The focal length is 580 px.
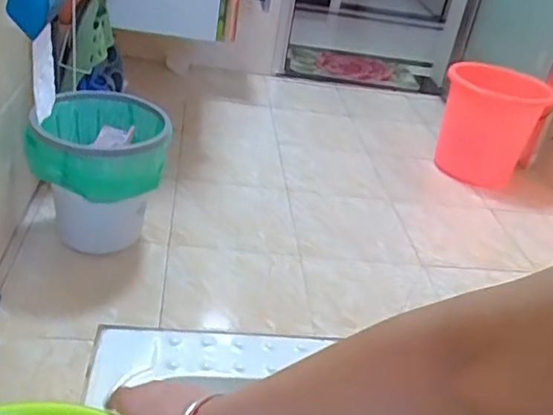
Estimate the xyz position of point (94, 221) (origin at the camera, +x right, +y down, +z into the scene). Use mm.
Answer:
(-376, 28, 1200)

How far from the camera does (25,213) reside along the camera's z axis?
50.47 inches

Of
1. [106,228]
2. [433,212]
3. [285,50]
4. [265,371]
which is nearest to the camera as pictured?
[265,371]

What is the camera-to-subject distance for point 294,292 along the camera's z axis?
1.220 metres

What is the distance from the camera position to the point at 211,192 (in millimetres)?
1466

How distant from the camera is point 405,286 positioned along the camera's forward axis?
4.143ft

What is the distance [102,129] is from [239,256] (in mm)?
400

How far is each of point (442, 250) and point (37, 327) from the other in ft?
3.093

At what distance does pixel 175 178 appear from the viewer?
1.472 meters

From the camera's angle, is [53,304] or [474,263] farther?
[474,263]

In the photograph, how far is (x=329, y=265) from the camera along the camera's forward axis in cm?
132.2

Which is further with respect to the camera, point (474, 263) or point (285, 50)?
point (285, 50)

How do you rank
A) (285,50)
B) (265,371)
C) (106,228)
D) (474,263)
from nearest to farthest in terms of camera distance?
(265,371), (106,228), (474,263), (285,50)

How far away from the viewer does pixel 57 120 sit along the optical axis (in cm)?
117.1

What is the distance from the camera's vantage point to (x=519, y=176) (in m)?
1.902

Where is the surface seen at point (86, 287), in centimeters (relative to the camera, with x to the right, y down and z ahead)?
(-36.8, 15.5, 112.9)

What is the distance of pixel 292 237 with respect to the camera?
1.396 meters

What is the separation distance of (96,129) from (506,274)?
0.979 metres

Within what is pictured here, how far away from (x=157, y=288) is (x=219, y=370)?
0.230 m

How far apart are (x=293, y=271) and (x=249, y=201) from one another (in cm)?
28.3

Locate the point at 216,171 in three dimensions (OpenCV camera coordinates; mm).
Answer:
(-157, -94, 1524)

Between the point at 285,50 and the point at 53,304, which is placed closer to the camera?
the point at 53,304

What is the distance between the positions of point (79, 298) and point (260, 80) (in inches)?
50.88
